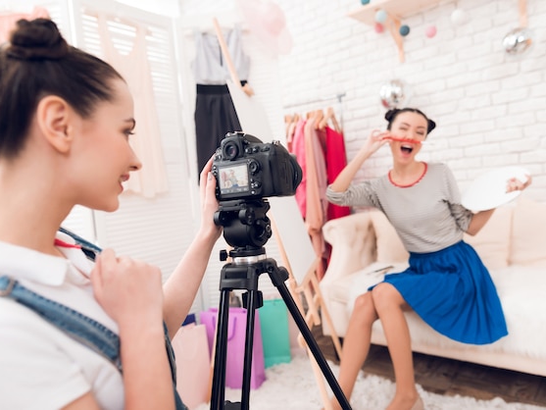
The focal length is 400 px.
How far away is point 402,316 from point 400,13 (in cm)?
205

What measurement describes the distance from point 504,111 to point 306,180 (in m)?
1.30

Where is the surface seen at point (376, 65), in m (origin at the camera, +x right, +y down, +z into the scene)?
(0.76, -1.02, 2.90)

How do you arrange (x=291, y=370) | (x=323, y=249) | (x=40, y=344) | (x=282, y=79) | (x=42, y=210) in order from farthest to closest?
(x=282, y=79), (x=323, y=249), (x=291, y=370), (x=42, y=210), (x=40, y=344)

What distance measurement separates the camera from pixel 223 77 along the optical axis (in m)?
2.46

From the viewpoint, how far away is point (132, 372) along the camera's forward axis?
0.51 metres

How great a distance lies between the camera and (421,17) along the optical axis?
2.66m

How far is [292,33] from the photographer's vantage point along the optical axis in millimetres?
3306

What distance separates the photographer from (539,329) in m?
1.58

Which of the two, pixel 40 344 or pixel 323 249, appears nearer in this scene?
pixel 40 344

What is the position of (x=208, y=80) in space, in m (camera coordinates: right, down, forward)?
(-0.39, -0.76, 2.45)

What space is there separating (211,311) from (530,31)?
7.64 ft

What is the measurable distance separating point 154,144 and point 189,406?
1355 millimetres

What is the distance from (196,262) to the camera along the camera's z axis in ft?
2.88

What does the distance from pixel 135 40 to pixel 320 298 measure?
171cm

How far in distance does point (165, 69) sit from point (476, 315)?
6.84 ft

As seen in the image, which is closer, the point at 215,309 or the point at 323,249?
the point at 215,309

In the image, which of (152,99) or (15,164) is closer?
(15,164)

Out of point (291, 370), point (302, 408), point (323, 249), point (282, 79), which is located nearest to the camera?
point (302, 408)

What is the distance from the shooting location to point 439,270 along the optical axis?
1.86 meters

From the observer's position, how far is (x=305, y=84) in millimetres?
3287

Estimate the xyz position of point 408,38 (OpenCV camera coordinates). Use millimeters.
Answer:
(932, -1143, 2735)

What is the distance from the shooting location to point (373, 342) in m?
2.10
